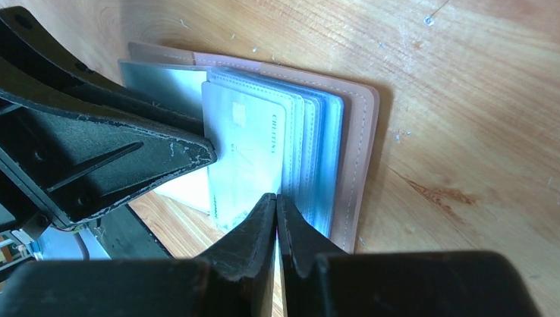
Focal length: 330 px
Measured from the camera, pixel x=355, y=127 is 5.0 in away.
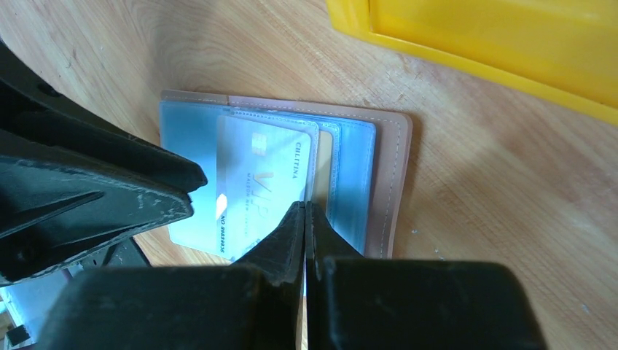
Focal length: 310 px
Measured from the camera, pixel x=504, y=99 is 4.2 in away.
